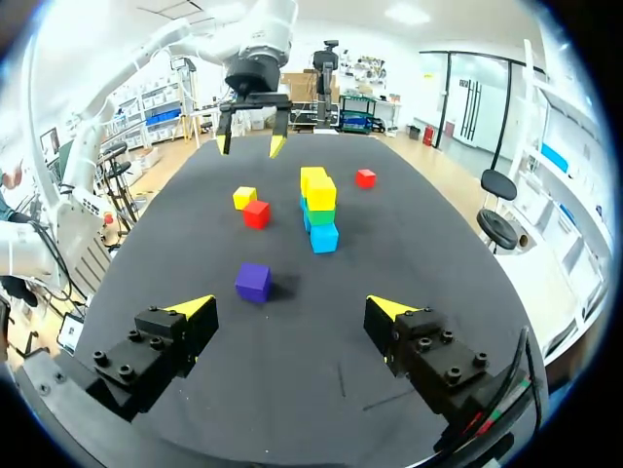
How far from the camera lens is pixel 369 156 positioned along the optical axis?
563 mm

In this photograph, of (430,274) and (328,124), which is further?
(328,124)

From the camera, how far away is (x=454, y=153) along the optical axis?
122.16 inches

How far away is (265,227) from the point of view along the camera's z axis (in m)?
0.31

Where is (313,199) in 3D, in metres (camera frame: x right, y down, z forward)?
(0.018, -0.031, 0.233)

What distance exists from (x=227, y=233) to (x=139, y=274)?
0.15 m

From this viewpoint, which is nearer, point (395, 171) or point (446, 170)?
point (395, 171)

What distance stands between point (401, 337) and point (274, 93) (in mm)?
361

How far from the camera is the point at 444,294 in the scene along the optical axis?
8.26 inches

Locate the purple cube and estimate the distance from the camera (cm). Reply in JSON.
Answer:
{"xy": [254, 281], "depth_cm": 20.0}

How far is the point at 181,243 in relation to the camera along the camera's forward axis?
278 millimetres

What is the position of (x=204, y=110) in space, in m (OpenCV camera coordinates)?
(-1.046, -1.307, 1.881)

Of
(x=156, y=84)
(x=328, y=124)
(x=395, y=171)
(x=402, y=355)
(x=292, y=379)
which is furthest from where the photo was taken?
(x=156, y=84)

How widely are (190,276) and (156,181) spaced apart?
261.5 cm

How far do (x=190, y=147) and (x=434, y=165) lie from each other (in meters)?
4.11

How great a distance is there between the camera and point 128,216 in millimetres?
1285

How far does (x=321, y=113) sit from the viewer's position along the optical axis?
2354 millimetres

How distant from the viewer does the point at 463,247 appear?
276 millimetres
